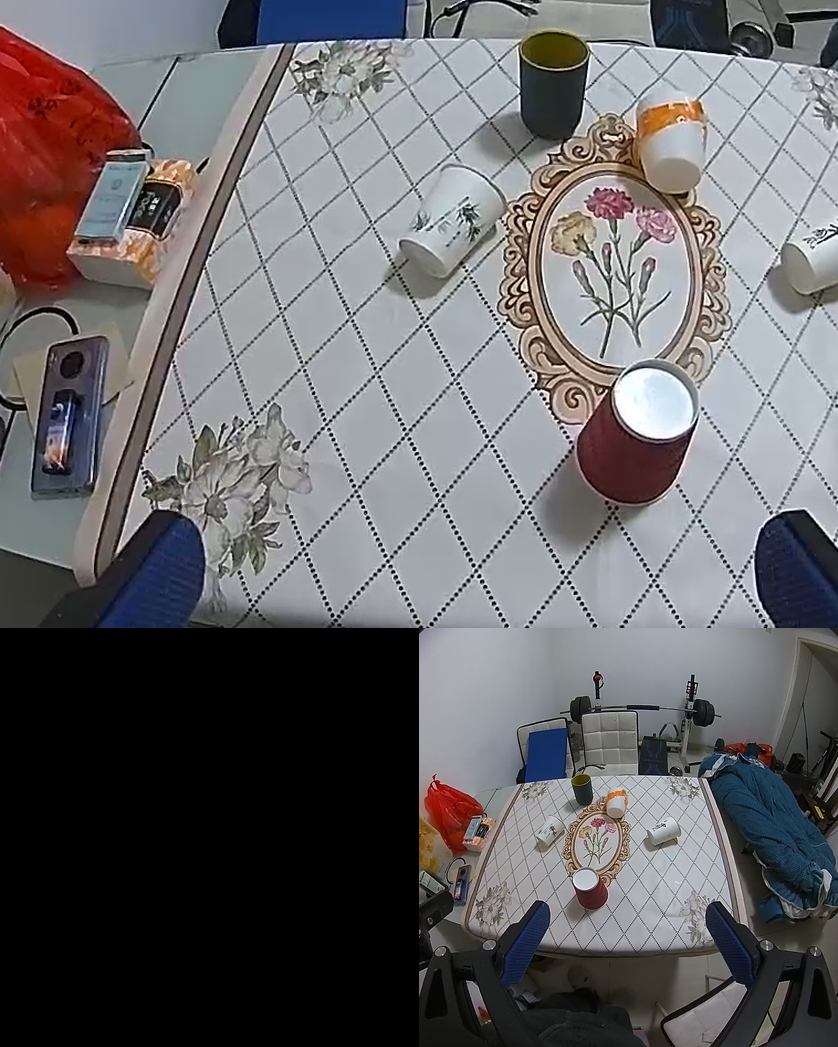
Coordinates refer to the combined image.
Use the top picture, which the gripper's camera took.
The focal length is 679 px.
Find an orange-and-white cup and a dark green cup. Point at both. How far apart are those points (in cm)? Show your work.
Orange-and-white cup: pixel (671, 142), depth ≈ 64.0 cm
Dark green cup: pixel (552, 81), depth ≈ 65.5 cm
Difference across the image ≈ 13.4 cm
Depth difference = 65.5 - 64.0 = 1.5 cm
Total distance = √(difference across the image² + depth difference²) = √(13.4² + 1.5²) = 13.5 cm
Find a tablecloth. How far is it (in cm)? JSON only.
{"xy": [361, 406], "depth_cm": 57.1}
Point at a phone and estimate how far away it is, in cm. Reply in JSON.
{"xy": [68, 398], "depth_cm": 56.3}
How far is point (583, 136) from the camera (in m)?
0.73
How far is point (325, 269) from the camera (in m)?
0.65
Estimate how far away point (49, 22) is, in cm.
75.1
